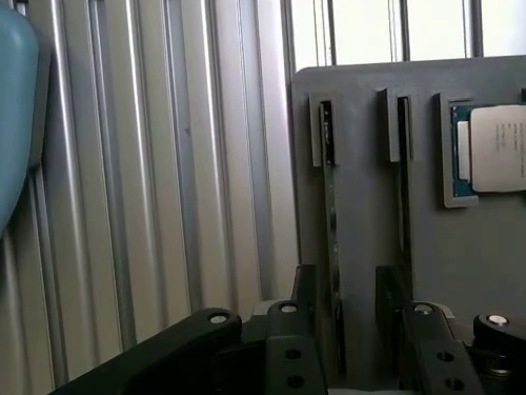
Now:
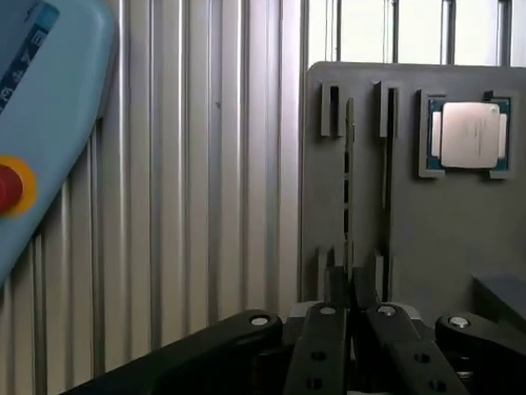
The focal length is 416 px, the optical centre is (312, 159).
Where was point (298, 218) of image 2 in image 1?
[295, 264]
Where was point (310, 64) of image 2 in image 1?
[297, 70]
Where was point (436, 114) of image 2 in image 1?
[461, 124]
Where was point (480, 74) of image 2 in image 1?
[516, 67]
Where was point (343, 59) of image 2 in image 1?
[339, 59]
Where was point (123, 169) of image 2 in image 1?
[77, 217]
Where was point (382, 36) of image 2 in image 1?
[386, 27]
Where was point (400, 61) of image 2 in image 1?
[411, 58]
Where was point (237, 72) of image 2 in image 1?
[206, 87]
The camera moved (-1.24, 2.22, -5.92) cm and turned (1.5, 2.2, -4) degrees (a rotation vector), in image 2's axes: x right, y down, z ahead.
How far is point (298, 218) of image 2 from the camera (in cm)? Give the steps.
Match in image 1: (295, 264)
Lens distortion: small
Corrected for the turn = (295, 264) rotated by (-1.5, -2.2, 4) degrees = (271, 274)
Disparity in y = 274 - 218 = 56 px
Pixels from centre = 274 - 159 = 115 px
Depth = (focal length * move down - pixels from centre * move ahead) / disparity = (416 * 2.22 - 115 * (-5.92)) / 56 = (923.52 - (-680.8)) / 56 = 1604.32 / 56 = 28.6 cm
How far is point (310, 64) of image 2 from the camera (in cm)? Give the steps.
Match in image 1: (297, 70)
Lens distortion: small
Corrected for the turn = (297, 70) rotated by (-1.5, -2.2, 4) degrees = (287, 80)
Disparity in x = 287 - 310 = -23 px
Pixels from centre = 287 - 312 = -25 px
Depth = (focal length * move right - pixels from centre * move ahead) / disparity = (416 * (-1.24) - (-25) * (-5.92)) / (-23) = (-515.84 - 148) / (-23) = -663.84 / (-23) = 28.9 cm
